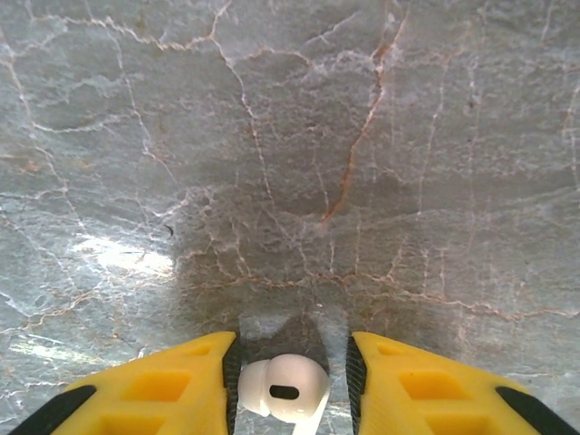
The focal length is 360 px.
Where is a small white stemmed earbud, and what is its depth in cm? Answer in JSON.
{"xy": [286, 387], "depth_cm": 8.5}
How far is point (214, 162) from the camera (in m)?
0.075
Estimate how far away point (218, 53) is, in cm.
6.7
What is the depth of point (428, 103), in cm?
7.0
